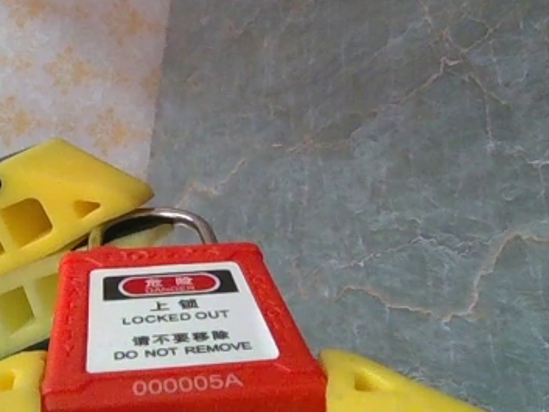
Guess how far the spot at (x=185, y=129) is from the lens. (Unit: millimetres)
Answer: 612
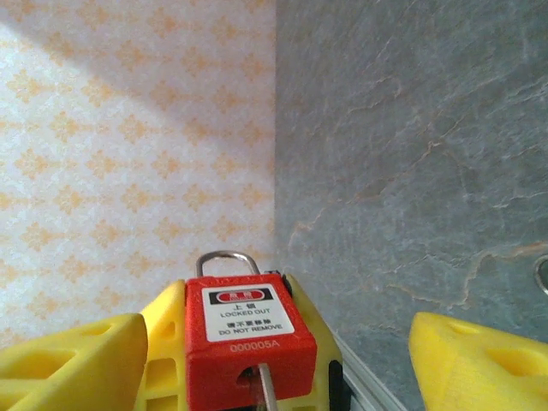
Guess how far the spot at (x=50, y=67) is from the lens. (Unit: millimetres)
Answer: 619
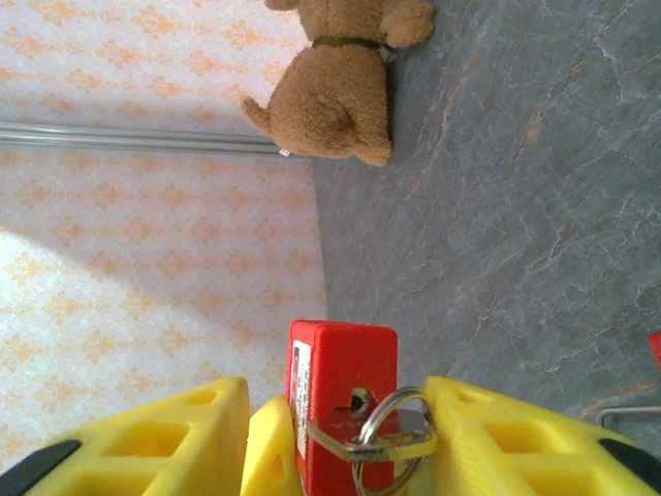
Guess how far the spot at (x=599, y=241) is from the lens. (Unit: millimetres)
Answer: 230
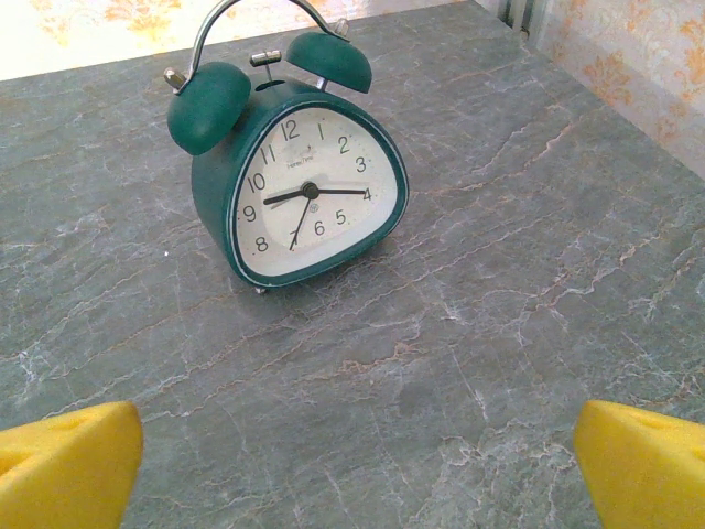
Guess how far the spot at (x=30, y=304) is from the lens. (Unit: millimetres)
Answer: 208
